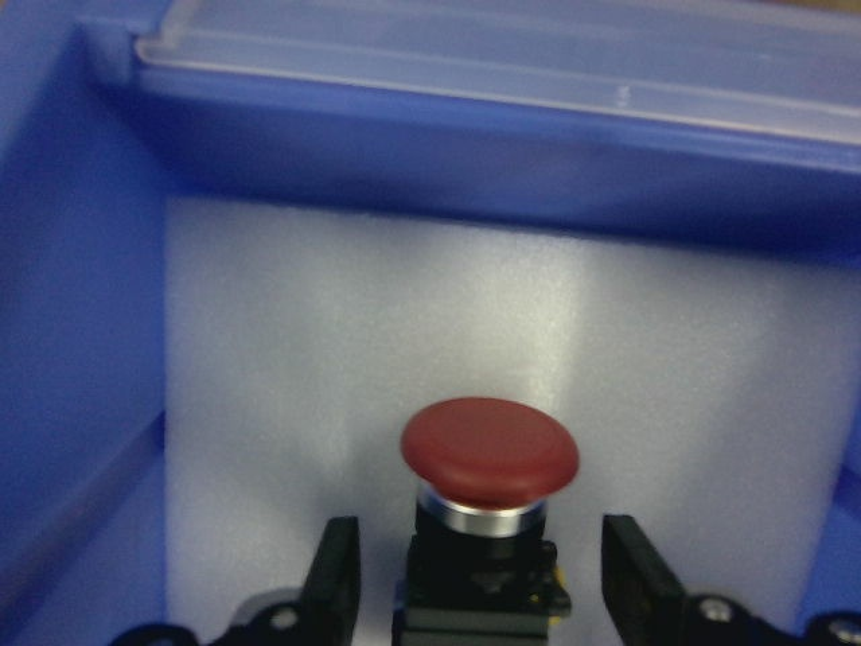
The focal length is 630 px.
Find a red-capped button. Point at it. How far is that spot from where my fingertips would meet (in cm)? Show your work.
Where the fingertips would meet: pixel (479, 548), depth ≈ 16.0 cm
Red-capped button: pixel (491, 454), depth ≈ 13.2 cm
Forward = object depth - fingertip depth = 13.2 - 16.0 = -2.8 cm
Right of the fingertips ≈ 0.1 cm
Down from the fingertips ≈ -3.0 cm
Distance = √(forward² + right² + down²) = √((-2.8)² + 0.1² + (-3.0)²) = 4.1 cm
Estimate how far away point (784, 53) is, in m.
0.126
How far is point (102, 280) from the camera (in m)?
0.117
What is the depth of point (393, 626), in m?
0.139
